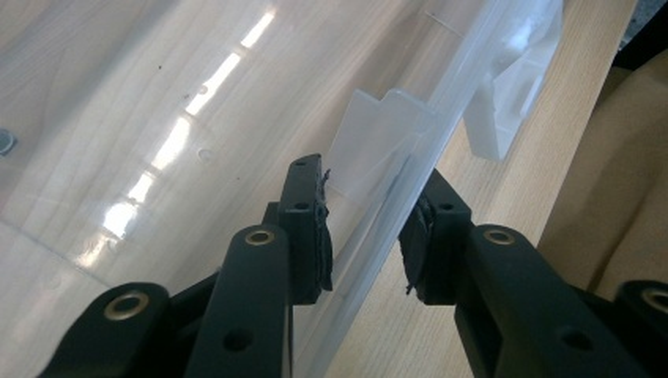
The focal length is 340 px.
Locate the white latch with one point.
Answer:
(508, 101)

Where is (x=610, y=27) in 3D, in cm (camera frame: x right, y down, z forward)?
(17.9, -10.5, 22.0)

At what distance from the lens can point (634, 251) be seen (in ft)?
0.497

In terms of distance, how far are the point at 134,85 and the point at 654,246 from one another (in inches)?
9.86

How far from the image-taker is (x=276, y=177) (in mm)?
170

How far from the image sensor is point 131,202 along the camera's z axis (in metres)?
0.158

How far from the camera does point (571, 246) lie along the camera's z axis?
0.180m

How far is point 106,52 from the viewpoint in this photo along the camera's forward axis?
17.1 centimetres

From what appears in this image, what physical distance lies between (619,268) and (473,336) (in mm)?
127

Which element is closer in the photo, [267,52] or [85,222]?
[85,222]

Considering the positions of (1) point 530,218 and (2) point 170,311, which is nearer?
(2) point 170,311

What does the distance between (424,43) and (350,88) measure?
5.5 cm

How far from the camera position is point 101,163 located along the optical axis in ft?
0.525

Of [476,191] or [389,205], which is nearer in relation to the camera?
[389,205]

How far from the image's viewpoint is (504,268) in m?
0.065

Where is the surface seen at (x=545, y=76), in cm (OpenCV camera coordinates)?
(12.8, -6.8, 20.5)

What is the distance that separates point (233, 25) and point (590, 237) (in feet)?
0.719

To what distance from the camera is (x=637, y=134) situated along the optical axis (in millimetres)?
204
